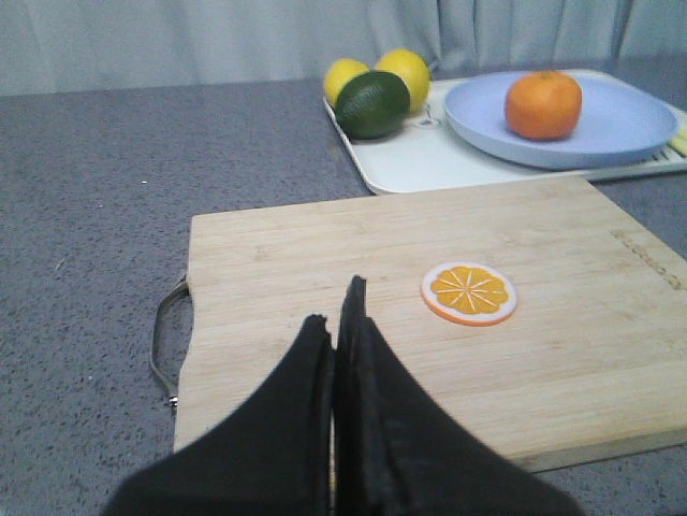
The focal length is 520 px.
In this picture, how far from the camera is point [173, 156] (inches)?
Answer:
20.7 inches.
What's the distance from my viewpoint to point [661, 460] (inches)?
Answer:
9.7 inches.
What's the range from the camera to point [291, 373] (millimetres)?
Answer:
89 millimetres.
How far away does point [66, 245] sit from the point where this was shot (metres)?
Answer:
0.394 metres.
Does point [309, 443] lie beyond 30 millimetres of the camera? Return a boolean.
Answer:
True
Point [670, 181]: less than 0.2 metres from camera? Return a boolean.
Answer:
False
